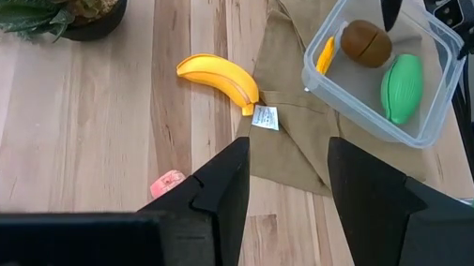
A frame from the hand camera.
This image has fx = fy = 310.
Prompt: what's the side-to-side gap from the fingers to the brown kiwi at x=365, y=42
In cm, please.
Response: Maybe 11.4 centimetres to the right.

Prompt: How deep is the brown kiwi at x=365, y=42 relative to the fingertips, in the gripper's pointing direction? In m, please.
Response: 0.291 metres more.

